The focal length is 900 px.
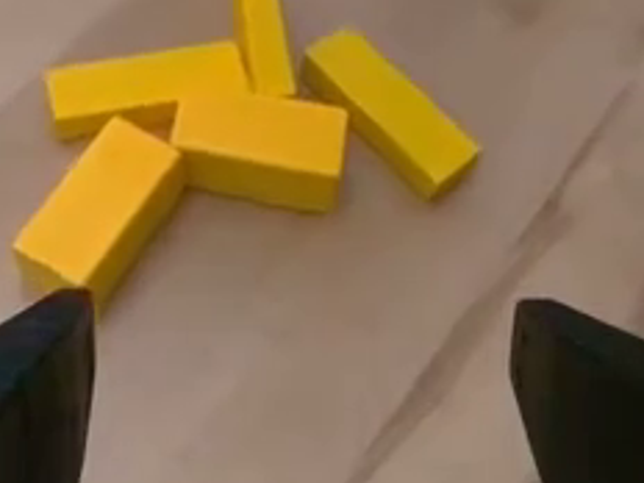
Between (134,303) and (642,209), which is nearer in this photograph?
(134,303)

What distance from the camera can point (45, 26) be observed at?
35.7 centimetres

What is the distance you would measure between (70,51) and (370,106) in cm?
12.3

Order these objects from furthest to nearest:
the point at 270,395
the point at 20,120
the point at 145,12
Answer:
the point at 145,12 > the point at 20,120 > the point at 270,395

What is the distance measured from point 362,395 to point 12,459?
24.0 cm

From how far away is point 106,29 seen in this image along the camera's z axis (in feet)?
1.183

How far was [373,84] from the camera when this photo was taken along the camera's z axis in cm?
34.9

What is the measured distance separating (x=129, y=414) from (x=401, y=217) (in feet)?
0.404

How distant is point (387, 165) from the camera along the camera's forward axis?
13.81 inches

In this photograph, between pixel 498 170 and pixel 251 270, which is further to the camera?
pixel 498 170

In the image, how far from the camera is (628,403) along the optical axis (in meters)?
0.085

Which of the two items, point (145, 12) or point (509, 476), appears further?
point (145, 12)

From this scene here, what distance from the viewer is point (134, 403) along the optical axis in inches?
11.68

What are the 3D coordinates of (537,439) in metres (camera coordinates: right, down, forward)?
(0.023, 0.022, 0.104)

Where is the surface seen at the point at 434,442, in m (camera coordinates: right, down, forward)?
(0.036, 0.066, 0.307)

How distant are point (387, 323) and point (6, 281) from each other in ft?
0.441

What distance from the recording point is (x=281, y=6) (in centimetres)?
37.8

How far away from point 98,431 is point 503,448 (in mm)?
134

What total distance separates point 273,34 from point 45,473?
0.277 meters

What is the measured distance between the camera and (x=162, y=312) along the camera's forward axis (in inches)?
12.28

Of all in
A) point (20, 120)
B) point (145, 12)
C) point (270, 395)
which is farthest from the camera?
point (145, 12)

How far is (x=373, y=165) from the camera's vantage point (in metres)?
0.350

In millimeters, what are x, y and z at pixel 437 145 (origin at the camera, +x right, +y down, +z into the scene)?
(42, -36, 340)
